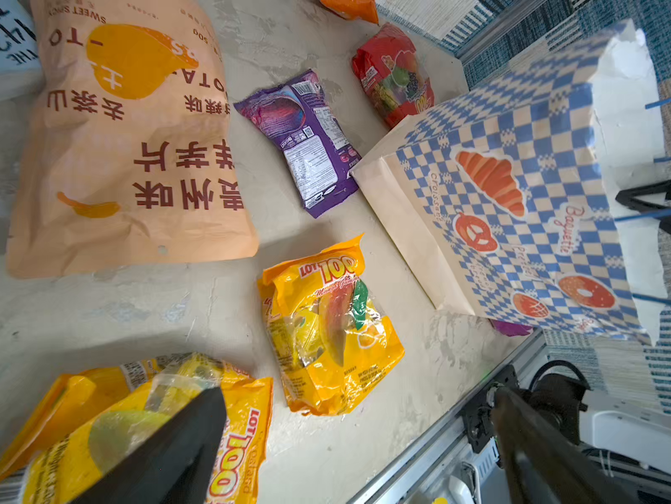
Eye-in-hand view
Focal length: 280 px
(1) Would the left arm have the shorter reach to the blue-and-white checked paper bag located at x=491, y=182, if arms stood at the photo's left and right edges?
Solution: no
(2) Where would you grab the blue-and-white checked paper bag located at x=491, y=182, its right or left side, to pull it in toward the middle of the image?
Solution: left
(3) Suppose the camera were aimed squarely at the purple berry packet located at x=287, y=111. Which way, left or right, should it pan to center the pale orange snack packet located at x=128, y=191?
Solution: left
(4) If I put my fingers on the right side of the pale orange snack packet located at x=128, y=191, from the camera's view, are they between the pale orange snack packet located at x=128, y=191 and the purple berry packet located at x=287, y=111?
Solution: yes
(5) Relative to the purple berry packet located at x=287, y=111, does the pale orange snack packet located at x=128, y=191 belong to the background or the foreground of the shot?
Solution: the foreground
